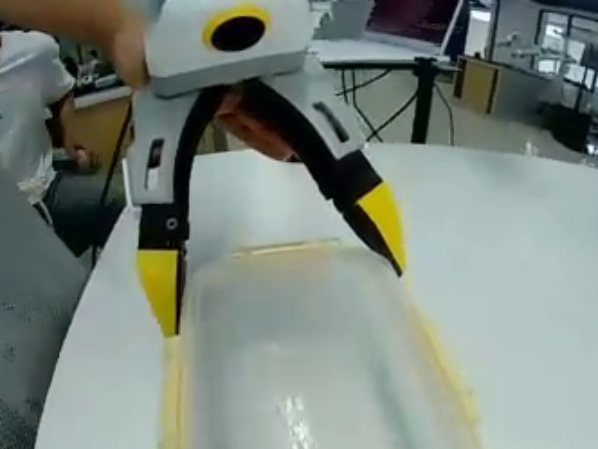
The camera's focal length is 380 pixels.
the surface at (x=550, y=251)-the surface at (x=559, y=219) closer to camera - the surface at (x=550, y=251)
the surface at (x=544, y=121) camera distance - 420.0cm
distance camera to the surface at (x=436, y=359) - 15.6cm
